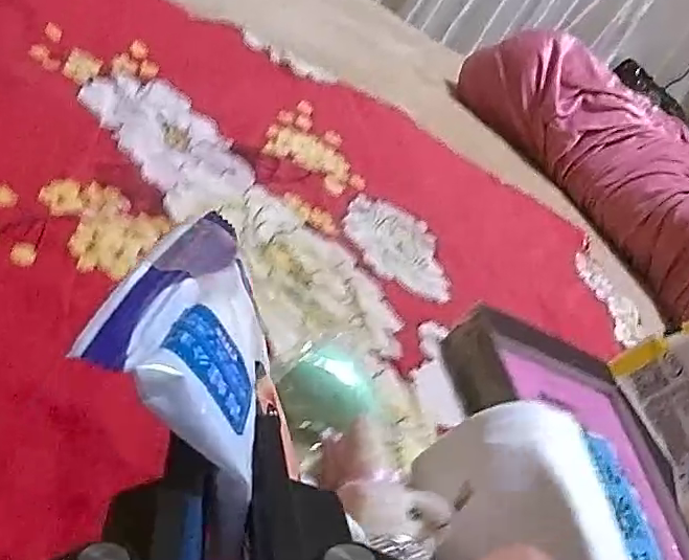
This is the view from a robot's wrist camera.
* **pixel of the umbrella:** not visible
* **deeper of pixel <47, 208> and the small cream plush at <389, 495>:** pixel <47, 208>
